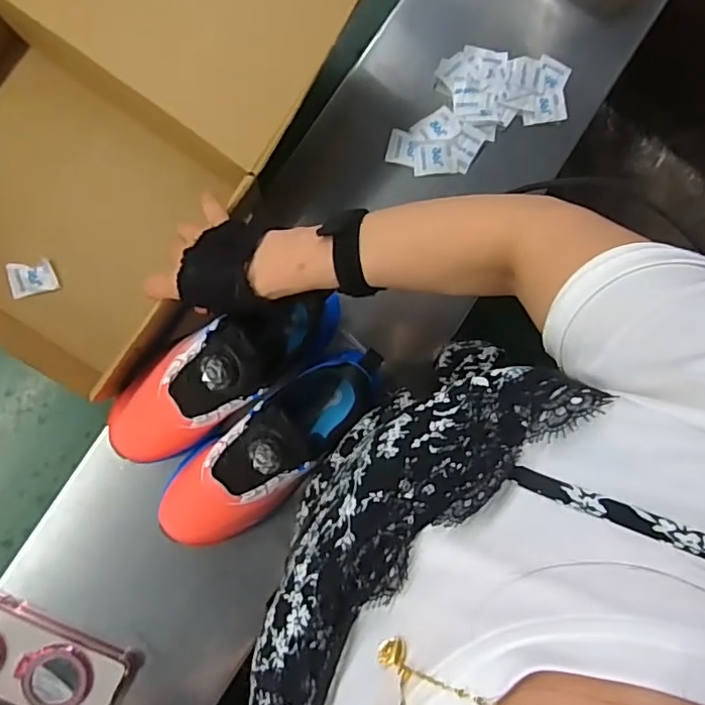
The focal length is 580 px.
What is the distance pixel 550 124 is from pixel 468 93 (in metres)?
0.096

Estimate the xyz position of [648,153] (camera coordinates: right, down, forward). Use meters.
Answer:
(0.396, -0.266, 0.744)

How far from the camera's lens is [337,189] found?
59.0 centimetres

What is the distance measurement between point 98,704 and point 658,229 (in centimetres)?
84.6

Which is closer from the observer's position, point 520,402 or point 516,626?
point 516,626

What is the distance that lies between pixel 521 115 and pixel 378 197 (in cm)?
17.3

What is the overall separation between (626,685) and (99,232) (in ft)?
2.132

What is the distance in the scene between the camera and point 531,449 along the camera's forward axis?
0.777 feet

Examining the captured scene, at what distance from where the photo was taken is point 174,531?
0.532m

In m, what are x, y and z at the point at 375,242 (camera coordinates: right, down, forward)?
(0.017, -0.074, 0.387)

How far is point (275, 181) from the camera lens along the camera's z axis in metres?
0.590

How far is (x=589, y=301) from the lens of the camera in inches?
10.56

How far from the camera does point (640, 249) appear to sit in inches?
10.46

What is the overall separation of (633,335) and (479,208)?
13.8 centimetres

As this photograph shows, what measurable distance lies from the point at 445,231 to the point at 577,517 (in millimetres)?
202

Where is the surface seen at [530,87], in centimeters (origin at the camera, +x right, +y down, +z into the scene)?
(18.5, -27.5, 58.4)

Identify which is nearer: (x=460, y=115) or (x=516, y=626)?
(x=516, y=626)

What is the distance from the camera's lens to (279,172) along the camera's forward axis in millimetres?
589

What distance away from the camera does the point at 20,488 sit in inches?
23.34

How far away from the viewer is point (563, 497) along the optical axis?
0.717 feet

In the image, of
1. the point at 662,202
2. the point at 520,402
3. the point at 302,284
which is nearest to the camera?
the point at 520,402

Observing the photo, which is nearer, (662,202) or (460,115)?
(460,115)

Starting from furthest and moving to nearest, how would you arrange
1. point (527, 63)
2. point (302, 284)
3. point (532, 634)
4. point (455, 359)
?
1. point (527, 63)
2. point (455, 359)
3. point (302, 284)
4. point (532, 634)
